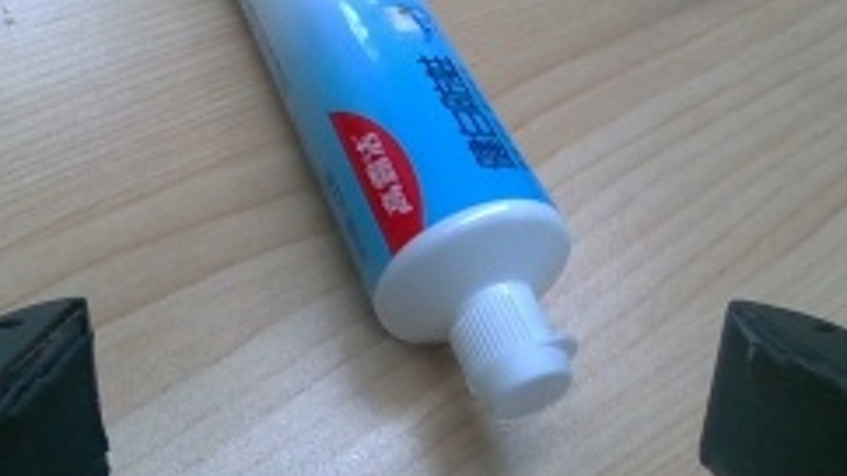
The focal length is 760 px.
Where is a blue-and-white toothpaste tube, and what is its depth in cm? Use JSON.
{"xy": [442, 208], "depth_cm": 12.7}
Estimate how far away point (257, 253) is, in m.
0.162
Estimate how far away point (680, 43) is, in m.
0.216
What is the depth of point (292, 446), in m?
0.142
